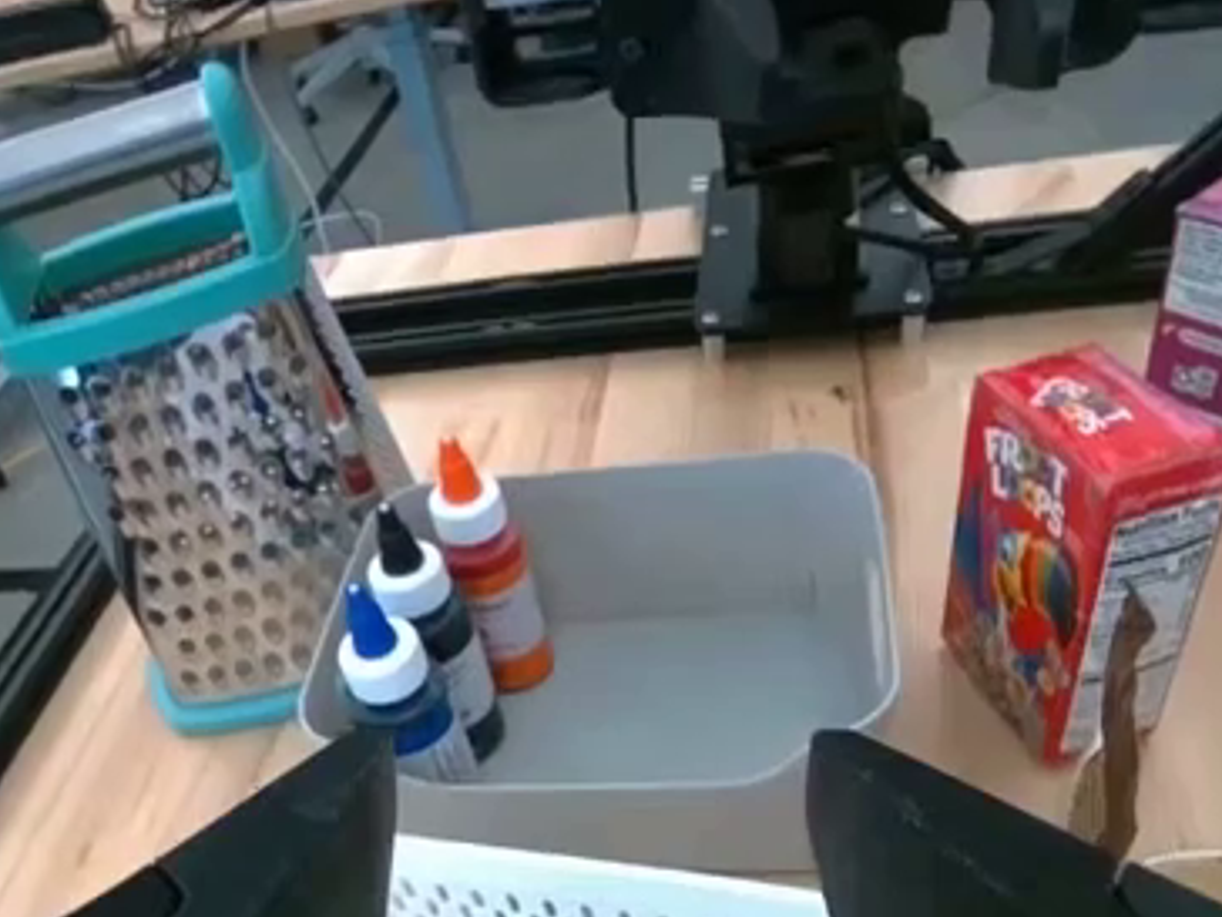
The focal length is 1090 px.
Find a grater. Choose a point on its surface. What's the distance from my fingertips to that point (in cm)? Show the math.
Where the fingertips would meet: pixel (610, 788), depth ≈ 11.0 cm
Grater: pixel (169, 337), depth ≈ 38.4 cm
Ahead = object depth - fingertip depth = 38.4 - 11.0 = 27.4 cm
Right of the fingertips ≈ -13.0 cm
Down from the fingertips ≈ -11.1 cm
Straight-line distance = √(ahead² + right² + down²) = √(27.4² + (-13.0)² + (-11.1)²) = 32.3 cm
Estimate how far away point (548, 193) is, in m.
2.631
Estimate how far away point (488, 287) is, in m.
0.714
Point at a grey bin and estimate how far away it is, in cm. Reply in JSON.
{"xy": [713, 559], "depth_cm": 44.8}
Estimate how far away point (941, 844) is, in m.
0.079
